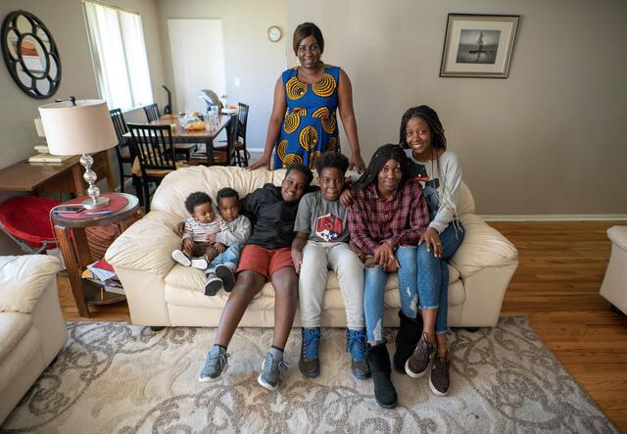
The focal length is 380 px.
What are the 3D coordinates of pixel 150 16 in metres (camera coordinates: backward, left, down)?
(-5.37, 2.33, -2.86)

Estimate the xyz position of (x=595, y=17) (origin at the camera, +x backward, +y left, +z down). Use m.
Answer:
(-2.99, -2.24, -1.59)

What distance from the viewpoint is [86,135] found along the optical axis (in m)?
1.96

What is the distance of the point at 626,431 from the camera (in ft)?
5.10

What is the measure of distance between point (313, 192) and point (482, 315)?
1133mm

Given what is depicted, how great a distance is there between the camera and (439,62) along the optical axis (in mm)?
3037

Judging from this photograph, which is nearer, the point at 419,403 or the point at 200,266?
the point at 419,403

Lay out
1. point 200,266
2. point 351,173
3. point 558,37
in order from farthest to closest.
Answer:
point 558,37 > point 351,173 > point 200,266

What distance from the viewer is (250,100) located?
602 cm

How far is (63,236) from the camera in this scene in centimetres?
201

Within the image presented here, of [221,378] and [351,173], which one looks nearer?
[221,378]

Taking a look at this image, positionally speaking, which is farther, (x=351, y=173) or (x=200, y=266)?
(x=351, y=173)

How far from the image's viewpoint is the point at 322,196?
6.72ft

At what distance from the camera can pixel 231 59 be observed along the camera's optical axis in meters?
5.82

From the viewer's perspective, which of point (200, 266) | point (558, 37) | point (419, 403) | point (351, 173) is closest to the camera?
point (419, 403)

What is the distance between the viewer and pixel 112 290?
7.11 feet

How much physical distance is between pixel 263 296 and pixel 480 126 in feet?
8.13

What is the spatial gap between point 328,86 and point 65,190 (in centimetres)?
218

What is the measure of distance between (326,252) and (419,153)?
0.73 m

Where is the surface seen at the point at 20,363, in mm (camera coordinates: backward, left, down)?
(-1519, 1183, 593)

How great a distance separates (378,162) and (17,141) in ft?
9.02

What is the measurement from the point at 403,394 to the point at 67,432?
4.58ft

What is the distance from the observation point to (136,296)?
1.95 meters
